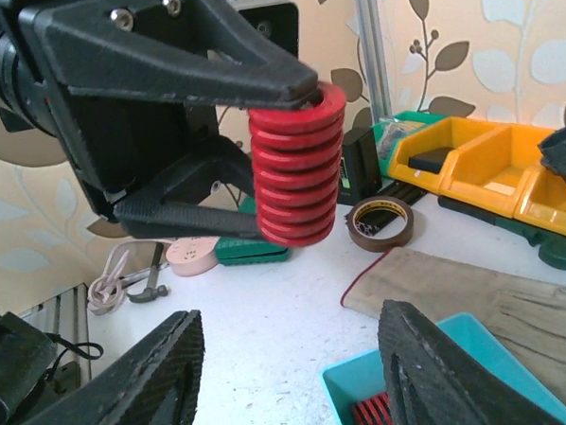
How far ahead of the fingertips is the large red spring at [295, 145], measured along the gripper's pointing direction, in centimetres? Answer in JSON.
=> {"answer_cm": 3.0}
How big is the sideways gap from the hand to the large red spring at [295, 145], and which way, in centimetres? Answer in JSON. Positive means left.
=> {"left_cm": -0.3}
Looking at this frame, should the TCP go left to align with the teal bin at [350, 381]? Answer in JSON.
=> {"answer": false}
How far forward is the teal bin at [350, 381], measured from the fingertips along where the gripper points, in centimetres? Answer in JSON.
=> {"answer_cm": 14.2}
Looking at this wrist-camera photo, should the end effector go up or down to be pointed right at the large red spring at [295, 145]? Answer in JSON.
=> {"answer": "up"}
